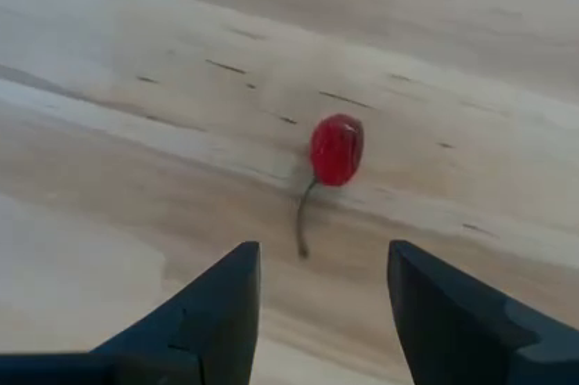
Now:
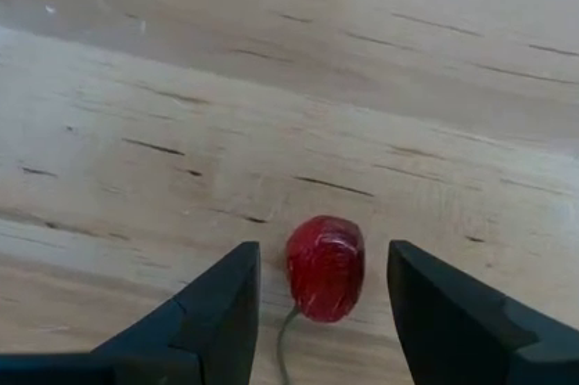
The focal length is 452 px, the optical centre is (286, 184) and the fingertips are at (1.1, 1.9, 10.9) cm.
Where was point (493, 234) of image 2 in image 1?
[459, 142]
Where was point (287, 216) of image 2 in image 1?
[312, 118]
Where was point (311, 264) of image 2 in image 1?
[329, 145]
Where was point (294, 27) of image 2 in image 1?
out of view
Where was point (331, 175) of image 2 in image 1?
[345, 92]
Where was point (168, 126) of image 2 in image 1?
[236, 53]
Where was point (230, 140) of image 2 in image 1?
[277, 65]
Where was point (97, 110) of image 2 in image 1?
[191, 40]
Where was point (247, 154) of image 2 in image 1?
[288, 74]
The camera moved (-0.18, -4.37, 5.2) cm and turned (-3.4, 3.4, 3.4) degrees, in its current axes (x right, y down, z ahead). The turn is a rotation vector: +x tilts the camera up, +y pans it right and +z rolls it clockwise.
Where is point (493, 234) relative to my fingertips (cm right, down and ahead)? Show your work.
Same point in image 1: (459, 142)
Lens distortion: small
With the camera's turn undone = (459, 142) rotated by (3.4, -3.4, -3.4) degrees = (427, 107)
Shift in y = 107 - 234 = -127 px
Pixels from centre = 107 - 184 = -77 px
Depth = (focal length · move down - pixels from centre · move ahead) / shift = (452 · (-4.37) - (-77) · 5.2) / (-127) = (-1975.24 - (-400.4)) / (-127) = -1574.84 / (-127) = 12.4 cm
Right of the camera = (x - centre x) · depth / focal length = (493 - 286) · 12.4 / 452 = 5.7 cm
Down from the camera = (y - centre y) · depth / focal length = (234 - 184) · 12.4 / 452 = 1.4 cm
From the fingertips = (right, down, depth) - fingertips = (5.7, 1.4, 12.4) - (1.1, 1.9, 10.9) = (4.6, -0.5, 1.5) cm
Between the fingers? no
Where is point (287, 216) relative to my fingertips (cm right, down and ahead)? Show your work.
Same point in image 1: (312, 118)
Lens distortion: small
With the camera's turn undone = (312, 118) rotated by (3.4, -3.4, -3.4) degrees = (280, 90)
Shift in y = 90 - 216 = -126 px
Pixels from centre = 90 - 184 = -94 px
Depth = (focal length · move down - pixels from centre · move ahead) / shift = (452 · (-4.37) - (-94) · 5.2) / (-126) = (-1975.24 - (-488.8)) / (-126) = -1486.44 / (-126) = 11.8 cm
Right of the camera = (x - centre x) · depth / focal length = (287 - 286) · 11.8 / 452 = 0.0 cm
Down from the camera = (y - centre y) · depth / focal length = (216 - 184) · 11.8 / 452 = 0.8 cm
From the fingertips = (right, down, depth) - fingertips = (0.0, 0.8, 11.8) - (1.1, 1.9, 10.9) = (-1.1, -1.1, 0.9) cm
Between the fingers? maybe
